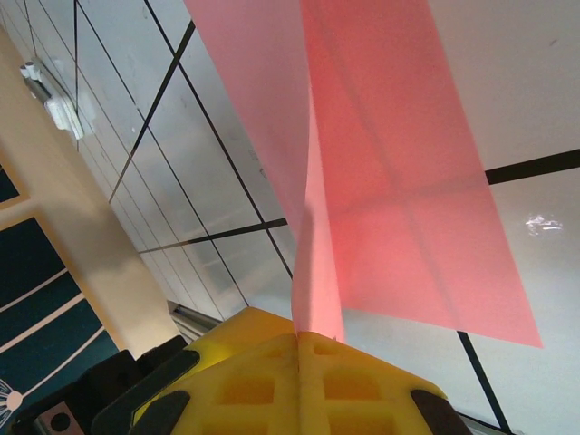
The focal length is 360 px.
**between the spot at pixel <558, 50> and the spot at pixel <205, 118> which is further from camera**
spot at pixel <205, 118>

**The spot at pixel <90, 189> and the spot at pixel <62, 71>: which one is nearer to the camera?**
spot at pixel <62, 71>

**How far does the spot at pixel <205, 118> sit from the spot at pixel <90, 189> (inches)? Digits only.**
22.8

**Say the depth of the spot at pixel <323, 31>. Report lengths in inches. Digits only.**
4.3

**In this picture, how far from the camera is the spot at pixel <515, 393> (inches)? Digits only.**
4.8

